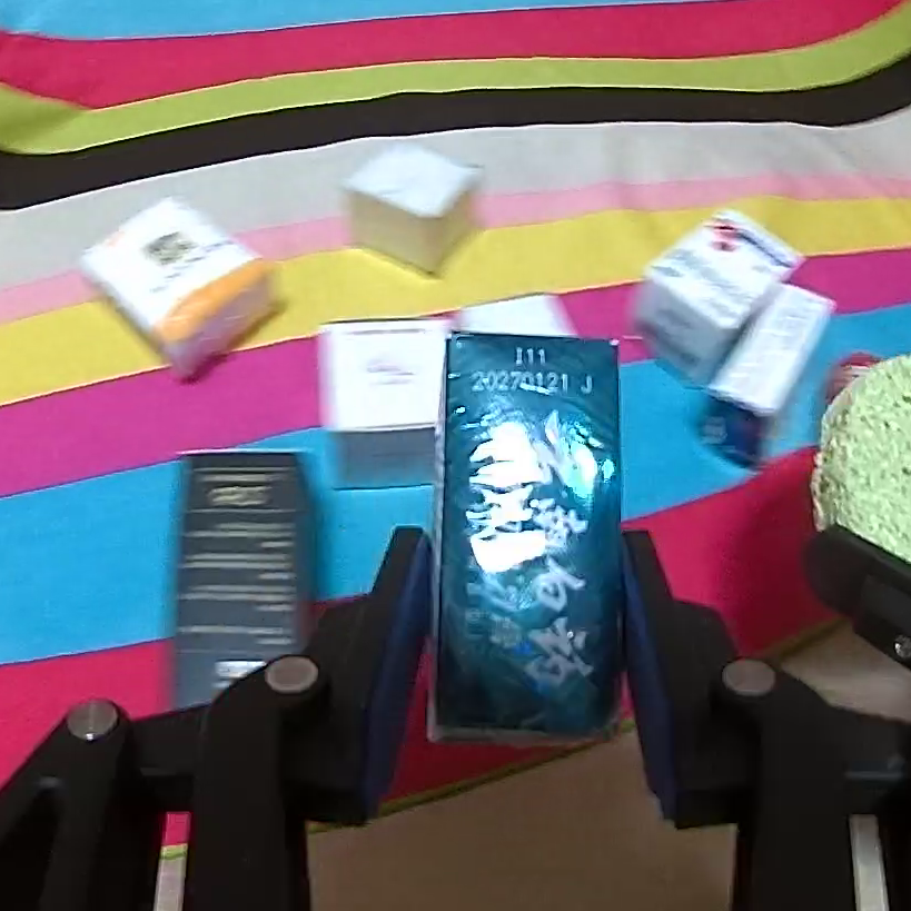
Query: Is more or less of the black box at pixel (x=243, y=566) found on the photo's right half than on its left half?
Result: Less.
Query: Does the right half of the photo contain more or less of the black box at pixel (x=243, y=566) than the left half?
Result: Less.
